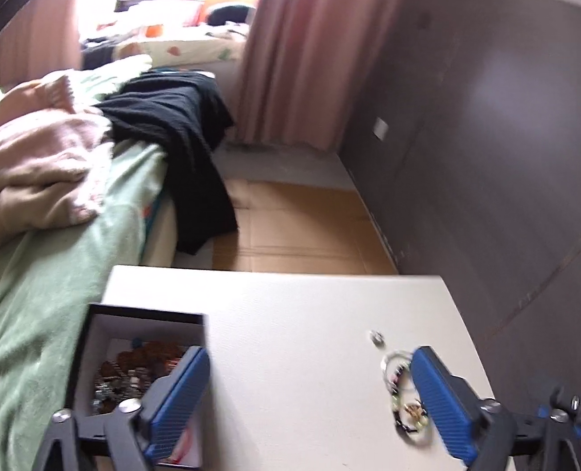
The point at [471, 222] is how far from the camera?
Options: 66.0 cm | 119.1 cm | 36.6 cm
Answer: 66.0 cm
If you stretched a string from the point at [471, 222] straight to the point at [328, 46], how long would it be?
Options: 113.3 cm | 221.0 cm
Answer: 113.3 cm
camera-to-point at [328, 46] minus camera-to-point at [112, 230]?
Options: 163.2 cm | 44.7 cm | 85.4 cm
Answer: 85.4 cm
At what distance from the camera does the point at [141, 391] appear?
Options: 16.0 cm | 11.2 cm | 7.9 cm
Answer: 16.0 cm
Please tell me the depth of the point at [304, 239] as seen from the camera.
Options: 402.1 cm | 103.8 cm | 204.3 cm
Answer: 103.8 cm
